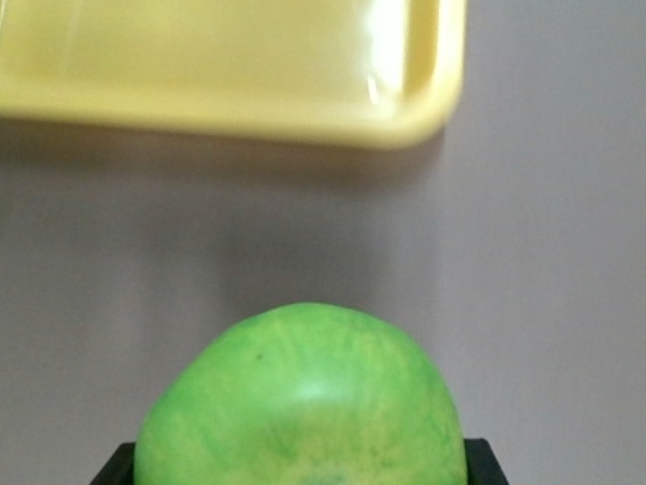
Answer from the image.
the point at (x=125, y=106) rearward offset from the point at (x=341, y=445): 161 millimetres
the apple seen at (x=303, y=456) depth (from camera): 112 millimetres
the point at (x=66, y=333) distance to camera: 280 millimetres
